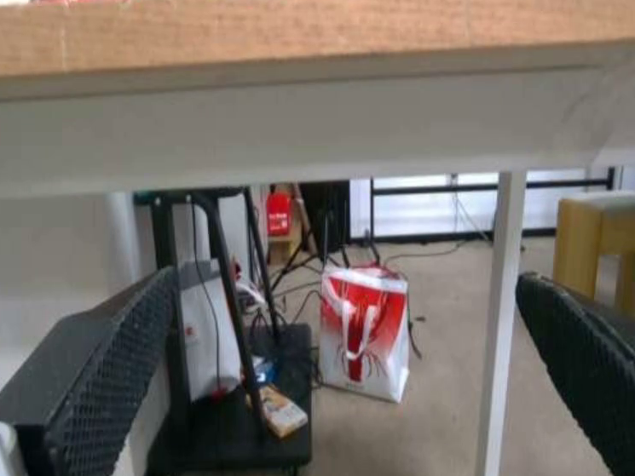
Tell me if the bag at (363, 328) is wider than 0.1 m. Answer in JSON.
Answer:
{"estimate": true}
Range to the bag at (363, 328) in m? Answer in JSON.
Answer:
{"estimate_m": 1.33}
